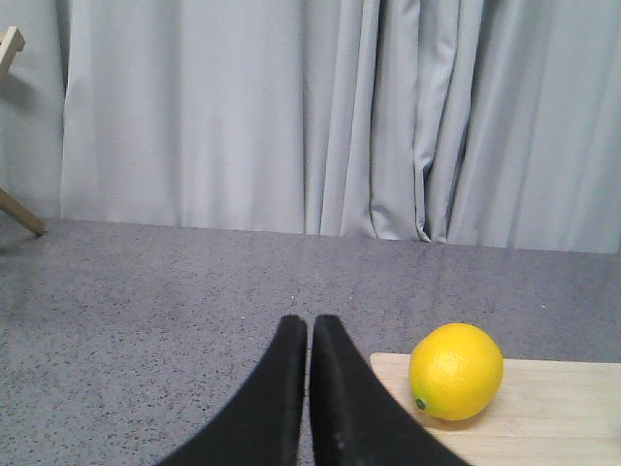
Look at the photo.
Input: Determine the left-right offset of the wooden board at pixel (553, 415) from the fingertips.
Output: 8.1 inches right.
Input: Determine the left-right offset of the lemon at pixel (458, 363) from the fingertips.
Output: 4.5 inches right.
Input: how far ahead of the gripper tips is the lemon at pixel (458, 363) along its axis
Output: 8.0 inches.
Input: What is the vertical displacement of the wooden board at pixel (553, 415) from the gripper axis in the gripper frame?
Output: 8.9 inches down.
Input: From the fingertips, how far forward (along the gripper axis) is the wooden board at pixel (553, 415)?
Output: 8.6 inches.
Input: In the wrist image, what vertical offset does the lemon at pixel (458, 363) have from the end effector's pointing axis?
Output: 6.4 inches down.
